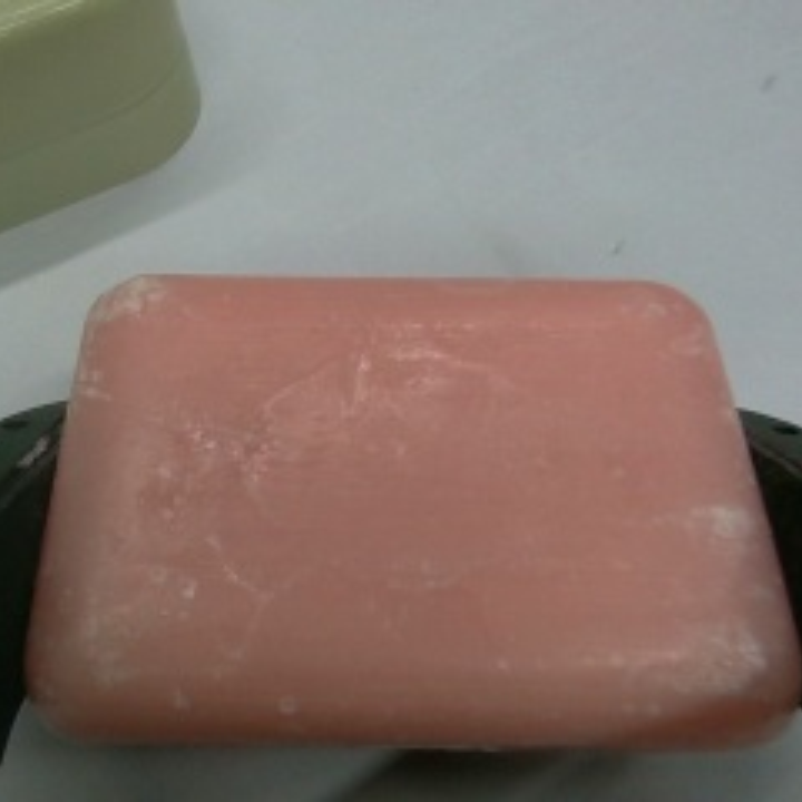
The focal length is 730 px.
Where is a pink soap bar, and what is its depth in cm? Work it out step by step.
Position in the image: (409, 539)
Edges: (53, 508), (765, 516)
Apparent span = √((765 - 53)² + (516 - 508)²) = 712 px
True span ≈ 7.1 cm
Distance from the camera = focal length · true span / apparent span = 730 · 7.1 / 712 = 7.3 cm
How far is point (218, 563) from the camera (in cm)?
6.8
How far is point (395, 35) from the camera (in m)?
0.148
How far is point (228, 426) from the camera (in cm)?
7.4
